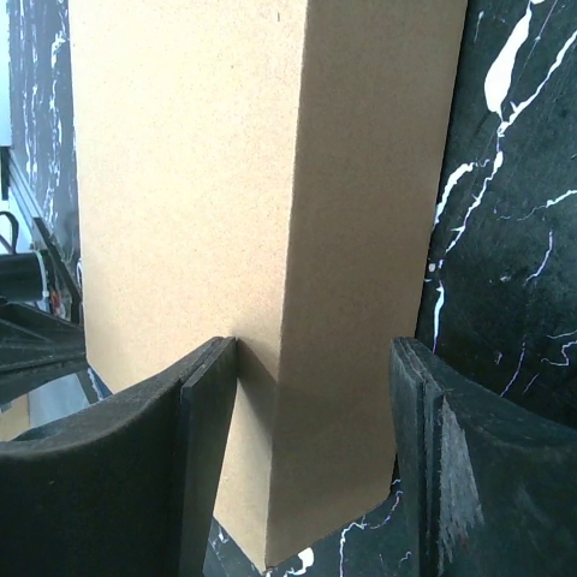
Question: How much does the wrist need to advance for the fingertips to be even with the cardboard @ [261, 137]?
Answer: Approximately 0.028 metres.

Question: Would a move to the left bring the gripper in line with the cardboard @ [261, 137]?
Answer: Yes

